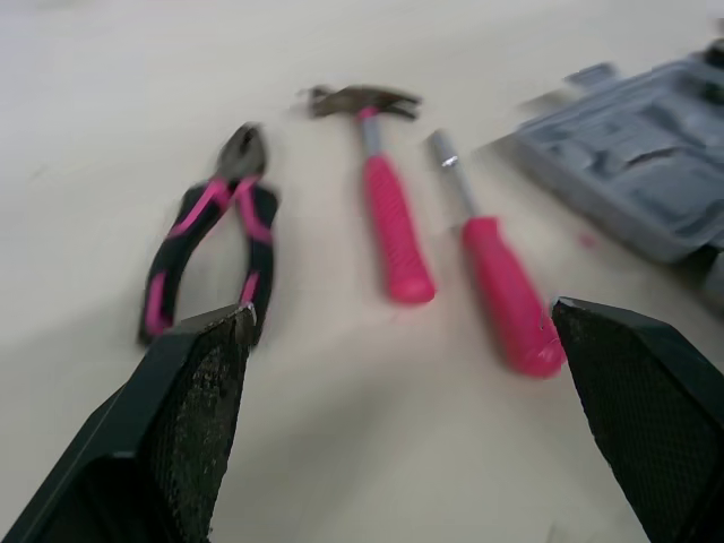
1. How far away does pixel (402, 179) sit from the point where this was shot?
Options: 13.2 cm | 25.3 cm | 6.8 cm | 3.6 cm
25.3 cm
2. What's the distance to pixel (618, 197) from the camera position?
Options: 13.9 cm | 23.8 cm
23.8 cm
3. Which is the more faraway one, pixel (386, 309) or pixel (531, 155)?
Options: pixel (531, 155) | pixel (386, 309)
pixel (531, 155)
4. Could you estimate how far pixel (379, 338) is from the camera?
Options: 5.3 cm | 2.8 cm | 18.8 cm | 10.0 cm
18.8 cm
5. Say the depth of pixel (359, 354).
Options: 10.4 cm | 18.3 cm
18.3 cm
6. how far is pixel (386, 309) from pixel (359, 354) in real life
Options: 5.3 cm | 11.0 cm | 2.5 cm
2.5 cm
7. How far is pixel (618, 197) to pixel (379, 338)?
Options: 7.1 cm | 3.3 cm | 15.4 cm
15.4 cm
8. How far is pixel (346, 364) from me, looking through this camera?
Options: 5.4 cm | 9.8 cm | 17.9 cm
17.9 cm
